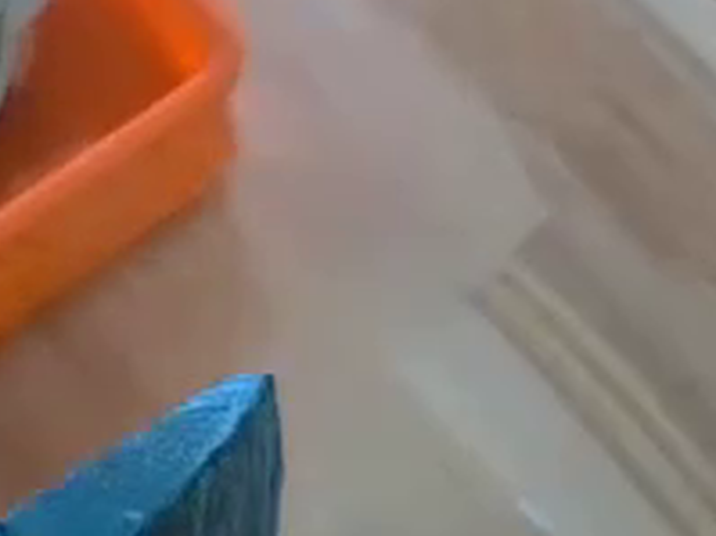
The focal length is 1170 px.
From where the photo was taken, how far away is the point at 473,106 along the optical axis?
0.692 ft

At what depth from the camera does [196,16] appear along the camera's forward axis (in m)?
0.164

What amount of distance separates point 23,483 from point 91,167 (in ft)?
0.249

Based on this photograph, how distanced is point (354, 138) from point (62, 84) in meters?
0.056

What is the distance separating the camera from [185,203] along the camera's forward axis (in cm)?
21.2

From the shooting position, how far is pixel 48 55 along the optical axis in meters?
0.225

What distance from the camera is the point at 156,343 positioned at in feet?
0.695

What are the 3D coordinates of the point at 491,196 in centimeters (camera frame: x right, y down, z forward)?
(2.4, -1.3, 20.7)

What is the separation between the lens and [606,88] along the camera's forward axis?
8.15 inches

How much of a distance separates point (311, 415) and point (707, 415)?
0.067m

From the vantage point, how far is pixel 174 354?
211 mm

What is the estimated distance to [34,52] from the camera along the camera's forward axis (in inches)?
8.87

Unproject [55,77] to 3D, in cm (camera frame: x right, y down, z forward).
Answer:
(-5.5, -3.6, 22.3)

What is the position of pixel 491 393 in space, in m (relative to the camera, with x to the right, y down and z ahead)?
(0.023, 0.021, 0.199)

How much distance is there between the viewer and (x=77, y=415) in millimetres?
212
